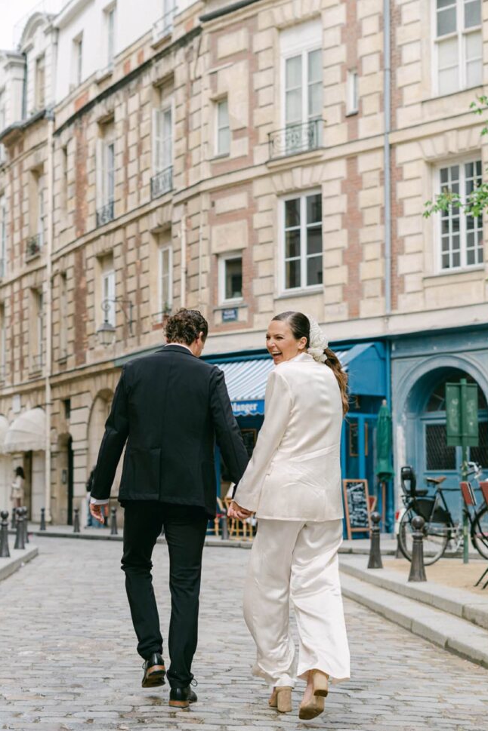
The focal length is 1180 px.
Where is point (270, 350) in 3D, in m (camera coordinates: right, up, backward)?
(0.13, 0.08, -5.98)

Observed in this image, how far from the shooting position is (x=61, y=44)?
3573 centimetres

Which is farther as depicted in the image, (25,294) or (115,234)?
(25,294)

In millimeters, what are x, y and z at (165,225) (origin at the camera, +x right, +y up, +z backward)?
(-1844, 3296, -27931)

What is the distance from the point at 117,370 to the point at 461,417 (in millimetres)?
15904

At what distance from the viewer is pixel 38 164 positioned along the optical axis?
3711cm

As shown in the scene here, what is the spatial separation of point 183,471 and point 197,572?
503mm

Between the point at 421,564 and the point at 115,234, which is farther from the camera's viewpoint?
the point at 115,234

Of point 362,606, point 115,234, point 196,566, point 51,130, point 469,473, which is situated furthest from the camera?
point 51,130

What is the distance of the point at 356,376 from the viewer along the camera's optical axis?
21.0 meters

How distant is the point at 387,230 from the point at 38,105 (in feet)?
63.7

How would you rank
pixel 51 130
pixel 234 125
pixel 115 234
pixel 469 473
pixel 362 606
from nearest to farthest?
pixel 362 606 < pixel 469 473 < pixel 234 125 < pixel 115 234 < pixel 51 130

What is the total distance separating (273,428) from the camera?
562cm

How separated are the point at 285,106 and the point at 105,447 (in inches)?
755

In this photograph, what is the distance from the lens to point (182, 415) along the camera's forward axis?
597 cm

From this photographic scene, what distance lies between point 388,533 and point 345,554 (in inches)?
149

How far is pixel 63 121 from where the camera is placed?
35.3 m

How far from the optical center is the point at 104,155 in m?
32.4

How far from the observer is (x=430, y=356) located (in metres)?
20.8

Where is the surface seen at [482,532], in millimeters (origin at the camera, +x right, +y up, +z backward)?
(2435, -1713, -12072)

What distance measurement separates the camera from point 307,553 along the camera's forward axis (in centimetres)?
562

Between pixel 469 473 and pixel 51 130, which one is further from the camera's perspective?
pixel 51 130

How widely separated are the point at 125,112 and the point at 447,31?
37.7 feet
